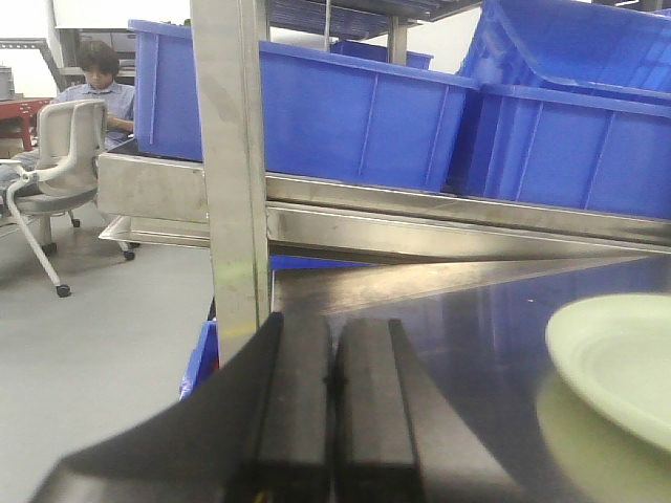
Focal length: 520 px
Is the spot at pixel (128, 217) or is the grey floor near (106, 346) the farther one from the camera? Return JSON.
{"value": "grey floor near (106, 346)"}

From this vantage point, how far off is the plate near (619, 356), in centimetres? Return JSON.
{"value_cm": 39.4}

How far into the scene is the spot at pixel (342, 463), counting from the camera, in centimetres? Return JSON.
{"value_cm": 7.3}

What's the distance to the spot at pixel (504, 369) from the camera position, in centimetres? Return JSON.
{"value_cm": 38.9}

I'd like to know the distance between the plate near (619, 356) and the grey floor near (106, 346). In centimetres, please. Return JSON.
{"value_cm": 185.9}

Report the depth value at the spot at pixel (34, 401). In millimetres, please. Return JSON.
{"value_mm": 1592}

